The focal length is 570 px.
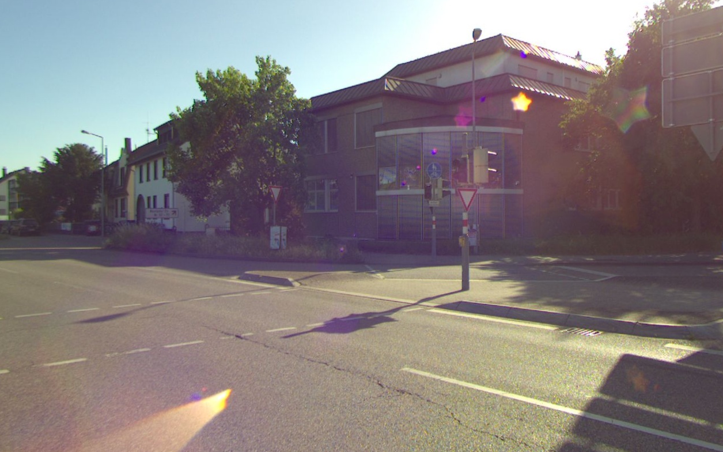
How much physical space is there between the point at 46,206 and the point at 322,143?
3806 centimetres

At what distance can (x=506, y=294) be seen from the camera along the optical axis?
11.3m

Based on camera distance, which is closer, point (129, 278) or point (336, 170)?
point (129, 278)

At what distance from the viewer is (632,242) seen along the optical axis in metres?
24.6

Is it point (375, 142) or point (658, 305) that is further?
point (375, 142)

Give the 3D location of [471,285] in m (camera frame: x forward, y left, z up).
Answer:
(12.88, -2.48, -1.27)

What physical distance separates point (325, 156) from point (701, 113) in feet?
90.3

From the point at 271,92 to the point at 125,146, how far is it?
31690 mm

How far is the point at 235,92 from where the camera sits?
32601 millimetres

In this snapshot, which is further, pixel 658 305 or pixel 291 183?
pixel 291 183

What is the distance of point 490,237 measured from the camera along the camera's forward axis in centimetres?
2515

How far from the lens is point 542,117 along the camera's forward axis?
111 feet

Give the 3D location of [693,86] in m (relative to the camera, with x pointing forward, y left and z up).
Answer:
(11.75, -6.90, 2.79)

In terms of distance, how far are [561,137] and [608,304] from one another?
82.5 ft

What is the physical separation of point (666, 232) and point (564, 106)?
10.1 m

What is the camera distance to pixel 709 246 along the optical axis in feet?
86.1

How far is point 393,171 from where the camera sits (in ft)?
108

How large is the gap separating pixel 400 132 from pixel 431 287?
19.9 metres

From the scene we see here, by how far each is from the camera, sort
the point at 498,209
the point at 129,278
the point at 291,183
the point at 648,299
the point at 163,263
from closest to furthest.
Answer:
the point at 648,299 < the point at 129,278 < the point at 163,263 < the point at 498,209 < the point at 291,183

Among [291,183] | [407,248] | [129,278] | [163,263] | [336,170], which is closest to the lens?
[129,278]

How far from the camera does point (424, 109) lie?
3467 centimetres

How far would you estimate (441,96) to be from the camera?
34.7m

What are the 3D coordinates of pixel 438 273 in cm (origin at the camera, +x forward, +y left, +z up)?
(1590, -213, -126)
